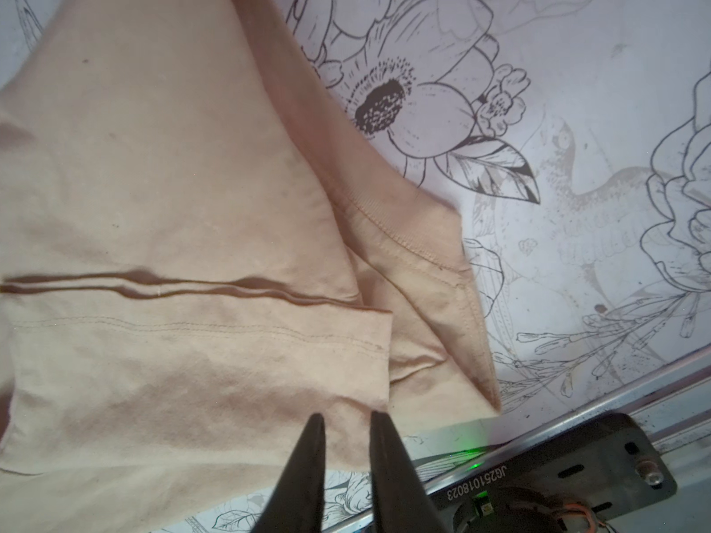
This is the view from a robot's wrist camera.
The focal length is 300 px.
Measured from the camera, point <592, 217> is 14.1 centimeters away.
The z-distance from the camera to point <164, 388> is 16.3 centimeters.
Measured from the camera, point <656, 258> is 14.7 centimeters away.
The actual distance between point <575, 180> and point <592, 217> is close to 2.0 centimeters.
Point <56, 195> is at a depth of 12.7 centimeters.
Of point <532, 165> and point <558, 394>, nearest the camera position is point <532, 165>.
